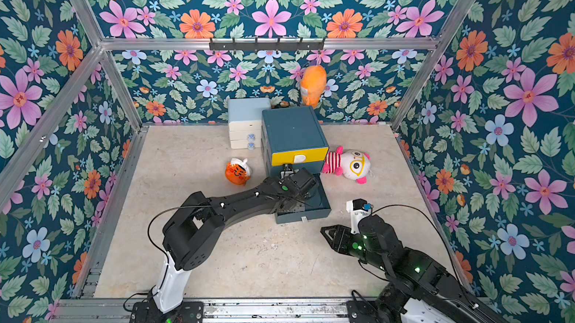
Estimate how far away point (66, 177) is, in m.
0.825
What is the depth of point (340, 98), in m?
1.165
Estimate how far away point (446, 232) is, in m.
0.948
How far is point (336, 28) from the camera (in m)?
0.925
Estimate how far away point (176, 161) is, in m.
1.105
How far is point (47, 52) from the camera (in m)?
0.744
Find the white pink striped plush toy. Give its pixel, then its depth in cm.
(356, 165), 99.1 cm
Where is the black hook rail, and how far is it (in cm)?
(233, 46), 93.8 cm
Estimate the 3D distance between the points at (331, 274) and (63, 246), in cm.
81.5
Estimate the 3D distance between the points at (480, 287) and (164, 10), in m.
1.303
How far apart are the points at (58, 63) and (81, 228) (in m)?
0.524
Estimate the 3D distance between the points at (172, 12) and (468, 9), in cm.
93.8
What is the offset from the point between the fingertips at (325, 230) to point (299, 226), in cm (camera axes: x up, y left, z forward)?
-3.0, 4.7, 14.7
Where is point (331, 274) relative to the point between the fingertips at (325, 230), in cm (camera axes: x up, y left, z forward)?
-14.9, -3.3, 5.1
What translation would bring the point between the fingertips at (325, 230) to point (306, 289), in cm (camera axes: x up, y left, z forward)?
-18.1, 4.9, 2.4
